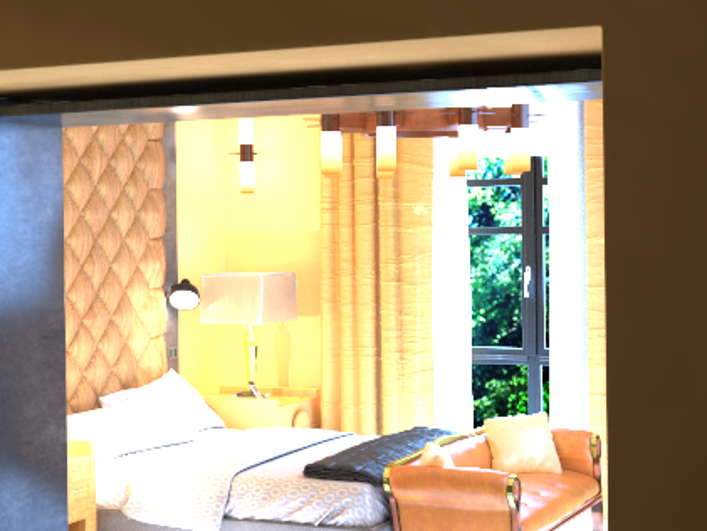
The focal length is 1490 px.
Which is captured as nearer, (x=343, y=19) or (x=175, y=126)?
(x=343, y=19)

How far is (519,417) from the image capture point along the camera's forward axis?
26.1 ft

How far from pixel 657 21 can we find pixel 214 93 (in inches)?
65.9

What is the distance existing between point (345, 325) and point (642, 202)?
542cm

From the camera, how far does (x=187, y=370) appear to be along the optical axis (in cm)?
929

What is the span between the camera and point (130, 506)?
7.08m

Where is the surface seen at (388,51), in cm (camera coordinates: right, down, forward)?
(10, -62, 432)

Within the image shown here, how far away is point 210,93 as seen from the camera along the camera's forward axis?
4.95m

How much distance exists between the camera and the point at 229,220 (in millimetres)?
9734

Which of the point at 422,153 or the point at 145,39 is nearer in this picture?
the point at 145,39

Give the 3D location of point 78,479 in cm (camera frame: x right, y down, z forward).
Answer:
(-129, 101, 695)

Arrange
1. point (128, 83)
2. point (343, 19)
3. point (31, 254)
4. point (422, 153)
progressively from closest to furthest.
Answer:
point (343, 19) → point (128, 83) → point (31, 254) → point (422, 153)

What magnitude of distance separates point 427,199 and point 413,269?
44 centimetres

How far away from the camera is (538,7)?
3.93 meters

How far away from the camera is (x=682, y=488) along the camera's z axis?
3820 mm

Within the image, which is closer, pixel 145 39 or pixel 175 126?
pixel 145 39

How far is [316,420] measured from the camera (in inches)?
371

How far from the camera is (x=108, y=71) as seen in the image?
4.70 meters

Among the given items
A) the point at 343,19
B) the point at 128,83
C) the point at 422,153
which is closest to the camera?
the point at 343,19

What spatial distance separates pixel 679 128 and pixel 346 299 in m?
5.47

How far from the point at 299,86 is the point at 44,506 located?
76.0 inches

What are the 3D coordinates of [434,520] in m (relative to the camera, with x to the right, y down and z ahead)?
(0.36, 1.15, 6.76)

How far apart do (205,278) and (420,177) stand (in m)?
1.44
